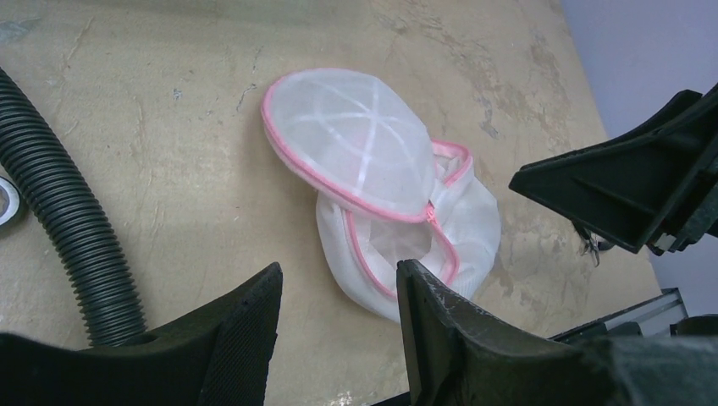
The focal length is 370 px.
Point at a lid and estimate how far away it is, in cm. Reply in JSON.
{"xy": [347, 135], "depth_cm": 24.7}
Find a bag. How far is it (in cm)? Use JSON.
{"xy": [407, 207], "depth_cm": 25.4}
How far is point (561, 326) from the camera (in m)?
0.406
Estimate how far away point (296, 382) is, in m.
0.231
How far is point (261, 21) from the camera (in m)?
0.298
